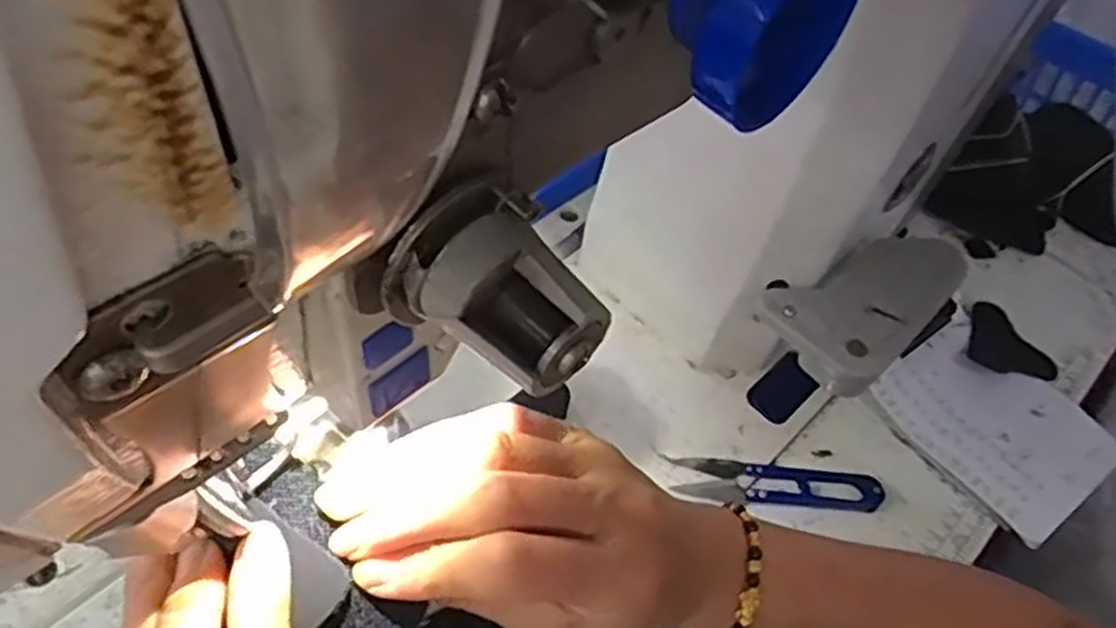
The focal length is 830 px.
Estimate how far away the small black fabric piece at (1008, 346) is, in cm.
53.3
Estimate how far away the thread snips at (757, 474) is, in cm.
46.0
